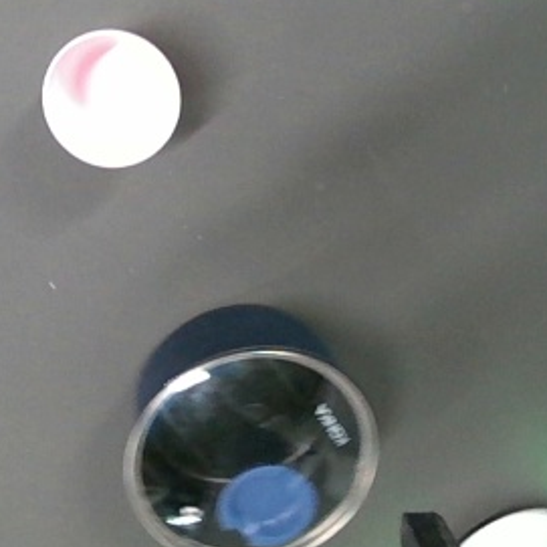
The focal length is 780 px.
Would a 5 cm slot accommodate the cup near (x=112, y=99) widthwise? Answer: no
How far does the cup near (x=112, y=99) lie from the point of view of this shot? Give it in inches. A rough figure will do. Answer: 19
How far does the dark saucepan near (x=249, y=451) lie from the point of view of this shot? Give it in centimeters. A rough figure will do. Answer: 53
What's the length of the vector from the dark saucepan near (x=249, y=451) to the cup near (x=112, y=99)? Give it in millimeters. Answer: 247
